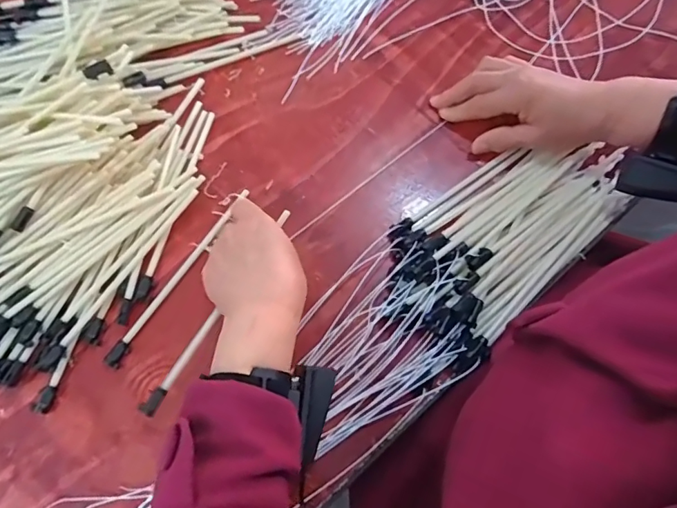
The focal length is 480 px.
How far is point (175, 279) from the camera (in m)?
0.45
